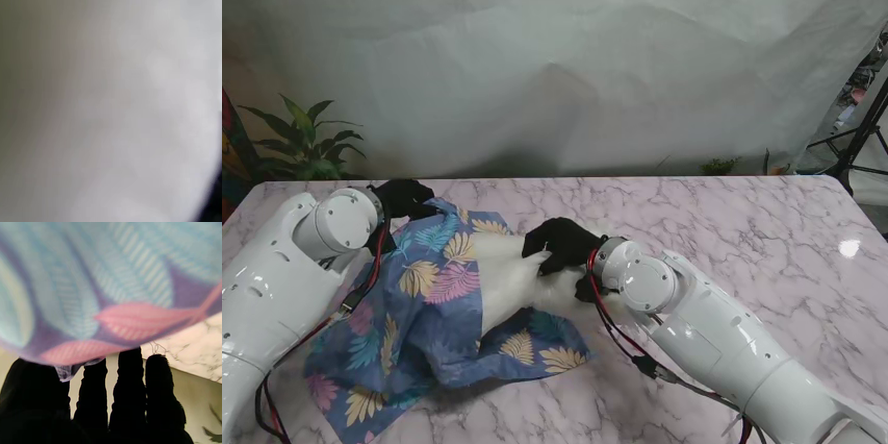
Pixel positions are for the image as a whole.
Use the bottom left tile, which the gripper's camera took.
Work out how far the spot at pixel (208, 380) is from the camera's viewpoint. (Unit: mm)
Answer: Approx. 454 mm.
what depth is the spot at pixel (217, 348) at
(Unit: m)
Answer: Approx. 0.327 m.
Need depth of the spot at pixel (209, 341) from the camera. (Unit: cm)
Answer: Approx. 31.7 cm.
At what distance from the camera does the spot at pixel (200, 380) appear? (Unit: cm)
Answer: Approx. 45.1 cm.
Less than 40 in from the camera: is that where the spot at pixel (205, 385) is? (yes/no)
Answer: Yes.
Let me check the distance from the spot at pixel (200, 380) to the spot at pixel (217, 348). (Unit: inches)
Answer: Approx. 6.2 in.
